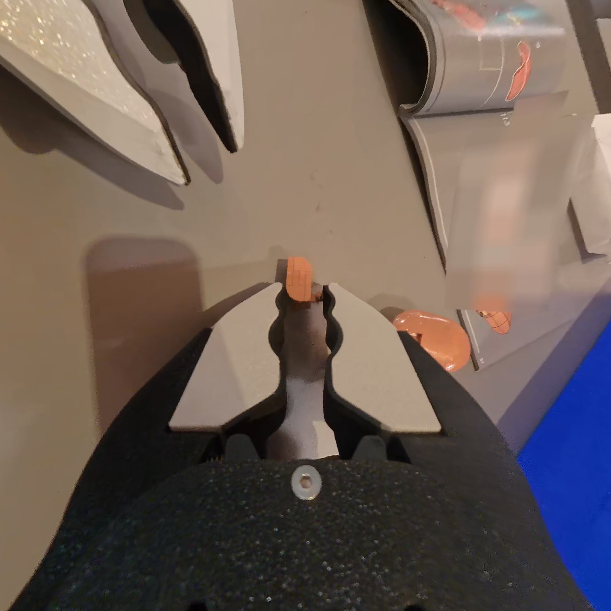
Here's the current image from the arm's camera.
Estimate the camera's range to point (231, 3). 3.2 in
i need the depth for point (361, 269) 6.5 in
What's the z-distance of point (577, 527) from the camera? 5.6 in
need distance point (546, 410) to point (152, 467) 11.1 in
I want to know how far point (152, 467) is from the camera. 2.2 in
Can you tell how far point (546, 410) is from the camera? 8.2 in
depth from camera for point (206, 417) 2.5 in
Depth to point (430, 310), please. 7.1 in
